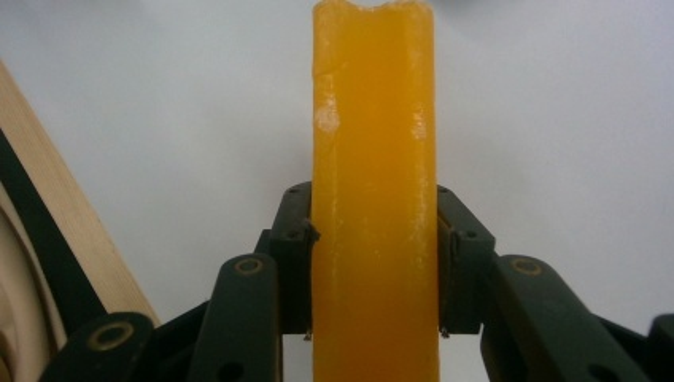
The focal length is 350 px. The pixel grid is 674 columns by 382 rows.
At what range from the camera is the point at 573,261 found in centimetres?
19.1

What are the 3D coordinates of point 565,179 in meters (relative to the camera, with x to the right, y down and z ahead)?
(0.133, -0.007, 0.200)

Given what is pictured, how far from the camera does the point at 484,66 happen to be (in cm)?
21.4

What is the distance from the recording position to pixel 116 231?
0.20 metres

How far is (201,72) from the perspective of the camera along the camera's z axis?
217mm

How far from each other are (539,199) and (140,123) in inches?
9.54

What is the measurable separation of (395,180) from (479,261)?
26mm

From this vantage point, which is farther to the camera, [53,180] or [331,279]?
[53,180]

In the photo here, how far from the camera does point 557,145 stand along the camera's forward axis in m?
0.20

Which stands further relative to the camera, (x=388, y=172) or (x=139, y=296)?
(x=139, y=296)

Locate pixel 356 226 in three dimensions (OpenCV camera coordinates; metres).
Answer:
(0.005, 0.009, 0.082)

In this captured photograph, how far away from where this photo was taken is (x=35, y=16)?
224 millimetres

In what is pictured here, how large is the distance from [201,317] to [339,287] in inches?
1.20

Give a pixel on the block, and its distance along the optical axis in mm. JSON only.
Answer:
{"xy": [374, 207], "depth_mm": 82}

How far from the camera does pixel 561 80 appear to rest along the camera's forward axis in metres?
0.21

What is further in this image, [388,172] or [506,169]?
[506,169]

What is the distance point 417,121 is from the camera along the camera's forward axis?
83 mm

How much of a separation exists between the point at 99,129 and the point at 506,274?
0.24 m
